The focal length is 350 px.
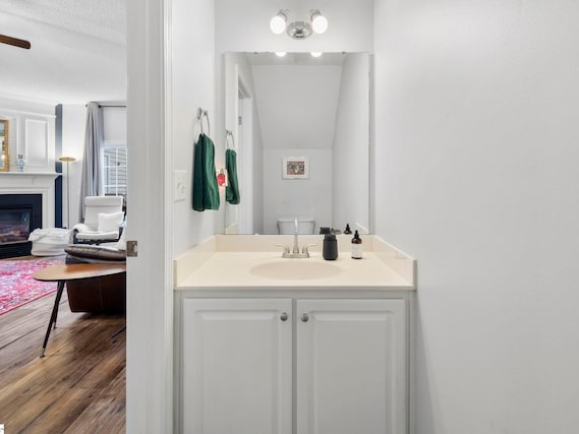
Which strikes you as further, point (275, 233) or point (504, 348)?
point (275, 233)

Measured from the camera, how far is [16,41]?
10.5ft

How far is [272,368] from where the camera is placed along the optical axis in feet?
4.40

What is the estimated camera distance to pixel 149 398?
1228mm

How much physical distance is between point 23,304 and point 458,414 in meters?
3.87

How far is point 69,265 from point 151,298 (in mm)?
2214

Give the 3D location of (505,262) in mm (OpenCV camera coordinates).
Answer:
(474, 101, 760)

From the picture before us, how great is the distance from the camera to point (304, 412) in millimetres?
1341

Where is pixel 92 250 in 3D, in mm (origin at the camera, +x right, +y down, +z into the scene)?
(-1747, 298, 3185)

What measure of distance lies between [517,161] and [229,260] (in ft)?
4.61

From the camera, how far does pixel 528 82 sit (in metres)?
0.67

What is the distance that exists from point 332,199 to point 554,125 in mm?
1525

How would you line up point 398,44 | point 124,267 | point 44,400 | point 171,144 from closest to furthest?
point 171,144, point 398,44, point 44,400, point 124,267

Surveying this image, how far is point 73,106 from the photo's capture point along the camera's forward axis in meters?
6.63

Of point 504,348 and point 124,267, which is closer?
point 504,348

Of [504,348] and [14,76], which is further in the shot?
[14,76]

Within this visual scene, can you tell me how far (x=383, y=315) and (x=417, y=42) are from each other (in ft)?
3.36

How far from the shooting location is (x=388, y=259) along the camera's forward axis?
166 centimetres

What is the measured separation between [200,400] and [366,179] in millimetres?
1365

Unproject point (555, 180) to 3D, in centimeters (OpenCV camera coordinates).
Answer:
(47, -6, 61)

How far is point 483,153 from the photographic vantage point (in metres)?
0.84

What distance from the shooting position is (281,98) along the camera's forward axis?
84.1 inches

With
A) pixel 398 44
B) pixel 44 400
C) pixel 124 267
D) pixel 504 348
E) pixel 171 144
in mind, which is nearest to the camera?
pixel 504 348
